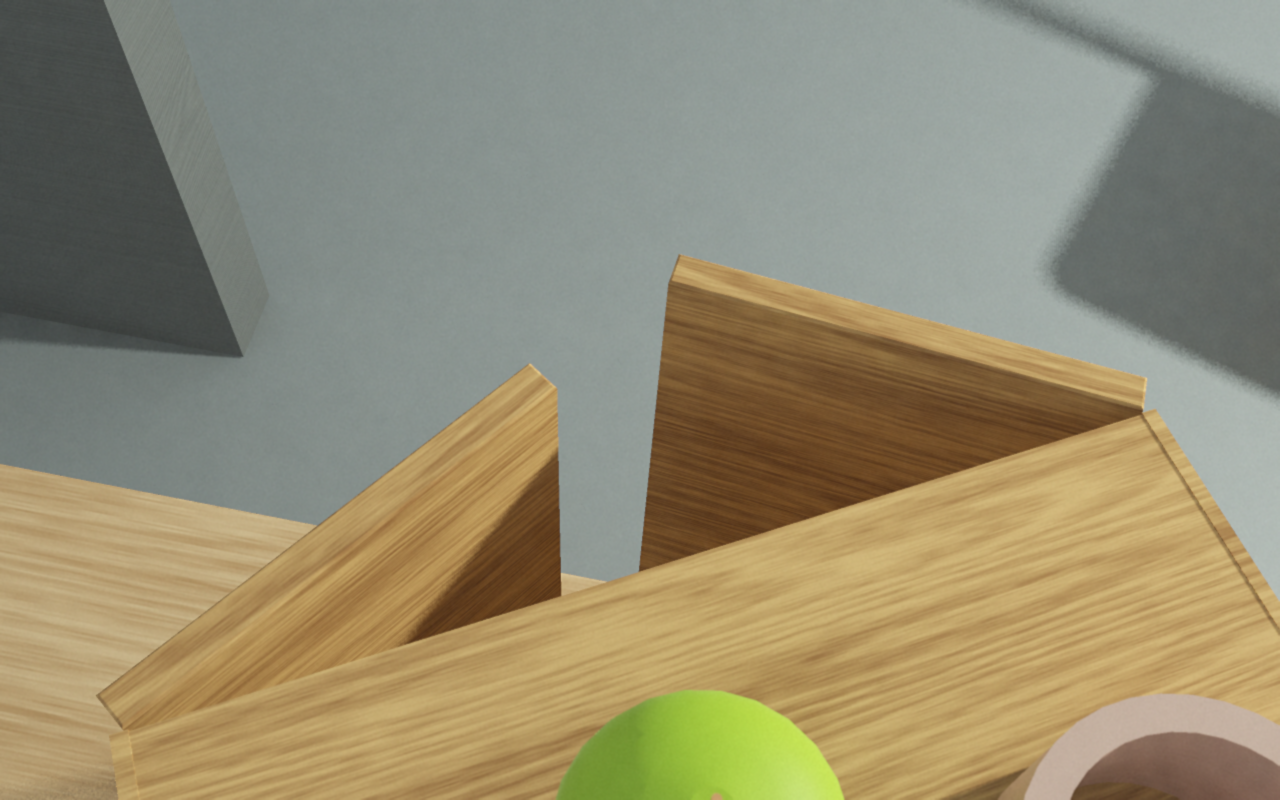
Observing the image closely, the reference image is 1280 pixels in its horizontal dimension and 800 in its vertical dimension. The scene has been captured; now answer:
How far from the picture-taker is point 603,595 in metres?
0.404

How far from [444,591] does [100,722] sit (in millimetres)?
463

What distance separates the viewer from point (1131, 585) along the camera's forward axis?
0.414 m

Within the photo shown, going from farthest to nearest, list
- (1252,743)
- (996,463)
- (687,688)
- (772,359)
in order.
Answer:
(772,359) → (996,463) → (687,688) → (1252,743)

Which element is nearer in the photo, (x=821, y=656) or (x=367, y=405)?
(x=821, y=656)

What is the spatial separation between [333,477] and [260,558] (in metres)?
0.818

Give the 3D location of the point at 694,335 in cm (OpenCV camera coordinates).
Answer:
(2.0, -2.4, 49.1)

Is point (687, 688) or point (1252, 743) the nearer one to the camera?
point (1252, 743)

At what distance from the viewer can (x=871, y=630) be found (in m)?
0.402

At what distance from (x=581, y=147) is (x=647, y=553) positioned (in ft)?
4.729

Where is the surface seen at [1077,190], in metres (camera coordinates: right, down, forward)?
(0.673, -0.322, 2.020)

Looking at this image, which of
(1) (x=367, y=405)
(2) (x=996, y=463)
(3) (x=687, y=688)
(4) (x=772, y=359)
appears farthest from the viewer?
(1) (x=367, y=405)

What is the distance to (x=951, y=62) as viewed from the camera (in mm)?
2153

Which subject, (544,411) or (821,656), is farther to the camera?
(544,411)

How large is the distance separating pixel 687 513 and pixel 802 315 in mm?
175

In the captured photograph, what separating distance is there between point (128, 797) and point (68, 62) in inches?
46.03

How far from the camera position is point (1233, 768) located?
35.0 centimetres

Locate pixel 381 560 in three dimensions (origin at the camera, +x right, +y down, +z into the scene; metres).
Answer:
(-0.085, 0.053, 0.431)

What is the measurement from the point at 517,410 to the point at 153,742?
0.150 meters

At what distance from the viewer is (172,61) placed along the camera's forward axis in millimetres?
1425

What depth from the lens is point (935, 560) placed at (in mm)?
415

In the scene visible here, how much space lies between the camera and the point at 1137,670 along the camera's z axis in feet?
1.309

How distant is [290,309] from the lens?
184.3 centimetres
